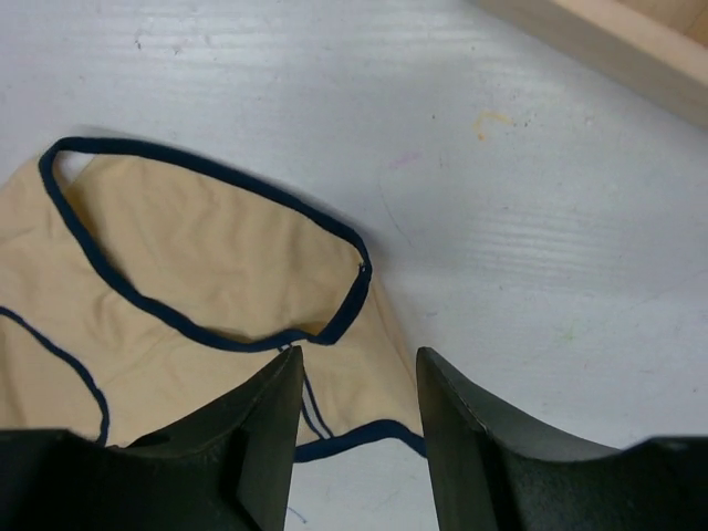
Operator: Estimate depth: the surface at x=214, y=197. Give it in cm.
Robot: 19.8 cm or so.
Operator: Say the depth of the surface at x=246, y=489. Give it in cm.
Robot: Close to 7.8 cm.
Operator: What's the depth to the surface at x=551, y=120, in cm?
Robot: Somewhere near 16.5 cm.
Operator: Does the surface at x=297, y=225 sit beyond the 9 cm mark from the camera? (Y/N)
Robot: Y.
